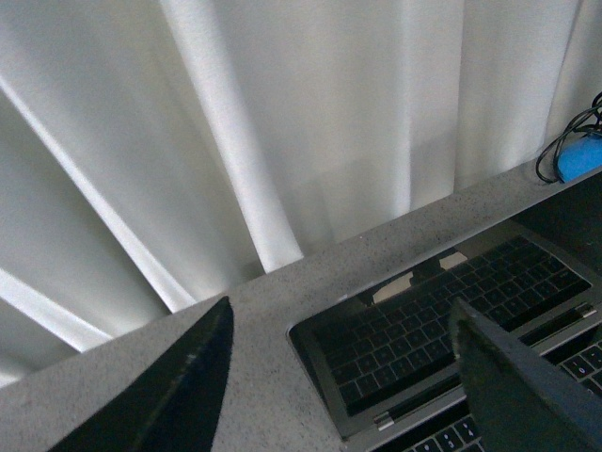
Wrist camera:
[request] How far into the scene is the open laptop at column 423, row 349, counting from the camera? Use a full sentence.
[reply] The depth of the open laptop at column 423, row 349 is 36.6 cm.
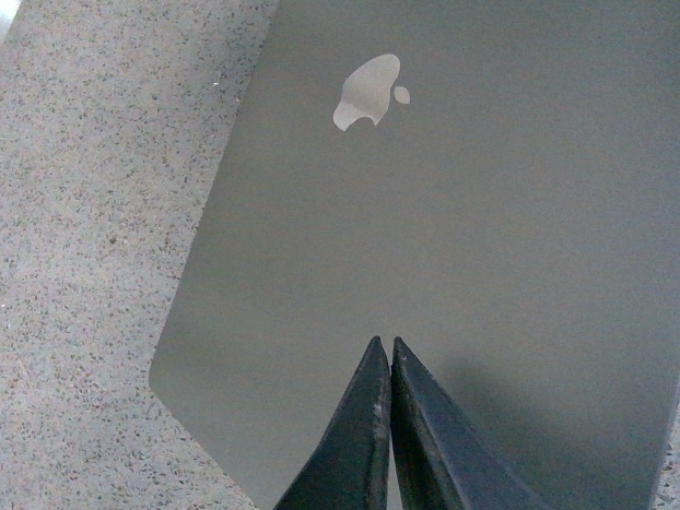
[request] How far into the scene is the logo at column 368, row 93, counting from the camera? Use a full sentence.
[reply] The depth of the logo at column 368, row 93 is 21.7 cm.
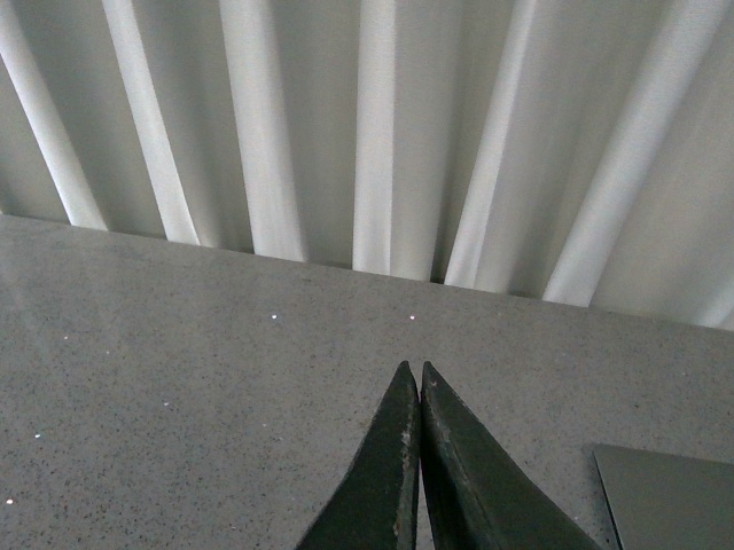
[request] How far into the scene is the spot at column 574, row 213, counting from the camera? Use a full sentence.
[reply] The depth of the spot at column 574, row 213 is 54.2 cm.
